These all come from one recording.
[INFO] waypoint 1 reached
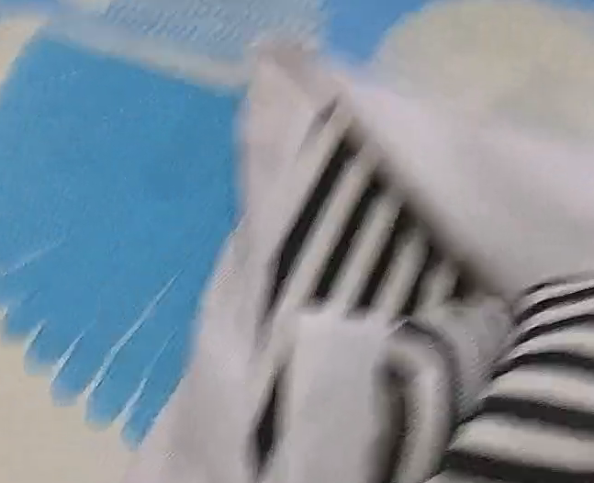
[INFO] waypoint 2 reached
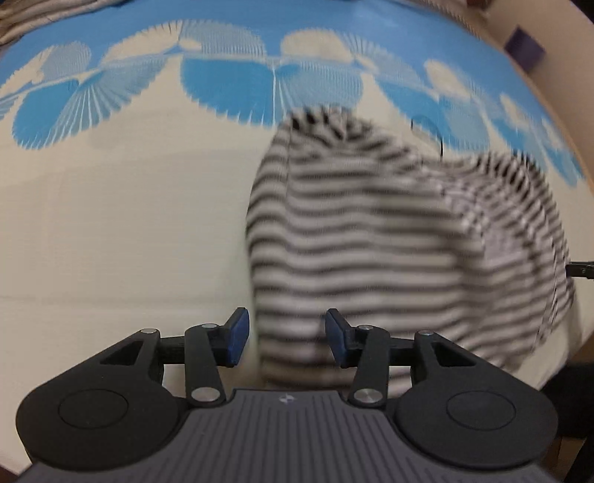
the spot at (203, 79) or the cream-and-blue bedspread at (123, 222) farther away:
the spot at (203, 79)
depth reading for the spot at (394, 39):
16.4 in
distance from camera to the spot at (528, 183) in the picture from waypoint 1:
9.0 in
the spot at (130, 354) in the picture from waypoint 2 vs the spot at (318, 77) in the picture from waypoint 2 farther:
the spot at (318, 77) in the picture from waypoint 2
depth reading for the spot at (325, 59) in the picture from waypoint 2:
12.5 in
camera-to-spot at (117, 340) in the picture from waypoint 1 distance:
7.6 in
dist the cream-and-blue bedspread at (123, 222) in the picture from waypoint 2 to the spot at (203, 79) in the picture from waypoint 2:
7.4 in
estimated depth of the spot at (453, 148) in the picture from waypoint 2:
12.1 in
